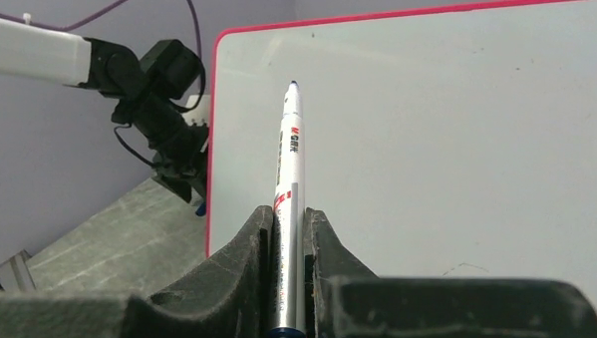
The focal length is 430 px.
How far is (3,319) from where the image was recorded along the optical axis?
34 mm

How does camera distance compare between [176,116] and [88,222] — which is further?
[88,222]

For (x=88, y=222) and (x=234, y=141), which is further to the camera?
(x=88, y=222)

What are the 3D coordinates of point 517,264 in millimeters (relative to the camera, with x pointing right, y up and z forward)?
(182, -79, 353)

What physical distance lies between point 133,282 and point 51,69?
310 mm

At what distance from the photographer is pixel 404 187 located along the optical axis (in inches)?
15.85

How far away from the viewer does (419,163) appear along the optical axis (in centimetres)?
39.4

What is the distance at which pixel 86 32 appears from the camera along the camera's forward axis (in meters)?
0.73

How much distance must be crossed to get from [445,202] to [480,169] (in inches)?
1.71

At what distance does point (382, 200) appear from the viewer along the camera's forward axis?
41.3 cm

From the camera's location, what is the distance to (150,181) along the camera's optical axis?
83.2 cm

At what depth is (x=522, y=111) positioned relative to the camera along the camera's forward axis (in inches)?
13.62

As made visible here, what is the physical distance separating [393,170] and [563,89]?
0.507ft

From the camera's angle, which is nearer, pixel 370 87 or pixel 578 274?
pixel 578 274

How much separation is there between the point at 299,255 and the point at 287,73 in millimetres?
368

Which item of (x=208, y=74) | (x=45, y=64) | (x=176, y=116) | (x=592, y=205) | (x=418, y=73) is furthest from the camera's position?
(x=208, y=74)

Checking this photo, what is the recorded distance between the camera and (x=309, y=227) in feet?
0.41

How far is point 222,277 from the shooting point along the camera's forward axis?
0.292 feet

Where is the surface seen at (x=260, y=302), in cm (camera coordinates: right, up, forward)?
(-0.9, -3.3, 10.7)

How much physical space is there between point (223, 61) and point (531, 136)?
1.137 feet

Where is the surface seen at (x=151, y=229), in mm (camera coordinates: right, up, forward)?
(-237, -98, 706)

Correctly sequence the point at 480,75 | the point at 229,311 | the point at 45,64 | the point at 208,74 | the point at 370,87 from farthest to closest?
the point at 208,74
the point at 45,64
the point at 370,87
the point at 480,75
the point at 229,311

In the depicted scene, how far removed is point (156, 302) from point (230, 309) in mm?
13
